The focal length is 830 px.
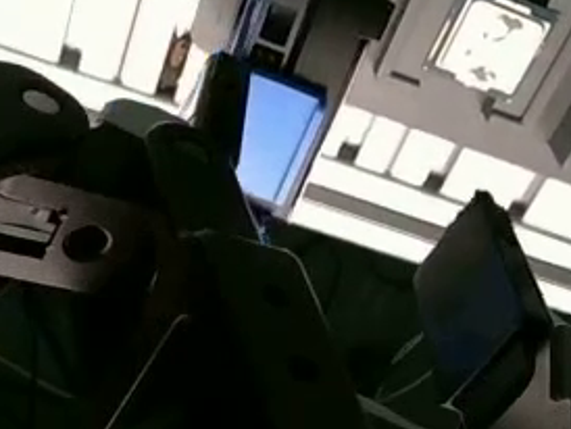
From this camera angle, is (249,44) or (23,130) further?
(249,44)

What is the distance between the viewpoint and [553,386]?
0.366ft

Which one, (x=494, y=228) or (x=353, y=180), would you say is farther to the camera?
(x=353, y=180)

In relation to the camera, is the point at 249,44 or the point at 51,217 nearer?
the point at 51,217

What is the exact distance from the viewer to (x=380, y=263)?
139.0 cm

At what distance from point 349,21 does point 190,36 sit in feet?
0.59

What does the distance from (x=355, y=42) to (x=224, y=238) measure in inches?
3.09

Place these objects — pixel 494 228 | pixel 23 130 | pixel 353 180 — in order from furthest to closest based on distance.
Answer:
1. pixel 353 180
2. pixel 494 228
3. pixel 23 130

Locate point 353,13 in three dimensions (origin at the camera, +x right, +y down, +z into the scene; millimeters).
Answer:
(13, -39, 159)

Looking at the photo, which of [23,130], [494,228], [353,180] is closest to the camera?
[23,130]

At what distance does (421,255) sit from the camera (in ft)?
1.22

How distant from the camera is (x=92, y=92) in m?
0.34

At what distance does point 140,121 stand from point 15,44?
23.2cm

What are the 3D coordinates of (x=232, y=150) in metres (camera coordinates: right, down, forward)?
(-0.008, -0.010, 0.129)

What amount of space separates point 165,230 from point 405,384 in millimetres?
1484

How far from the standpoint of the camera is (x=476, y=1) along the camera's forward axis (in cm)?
29.4

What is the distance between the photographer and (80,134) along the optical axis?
10.5 centimetres

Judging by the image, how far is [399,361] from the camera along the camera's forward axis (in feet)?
4.93

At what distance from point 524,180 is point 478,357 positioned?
24.0cm

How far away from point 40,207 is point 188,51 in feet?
0.79

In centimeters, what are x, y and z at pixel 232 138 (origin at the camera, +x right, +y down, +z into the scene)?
(-0.8, -1.2, 13.0)

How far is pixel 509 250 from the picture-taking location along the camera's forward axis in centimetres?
14.0

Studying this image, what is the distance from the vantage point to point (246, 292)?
0.287 feet
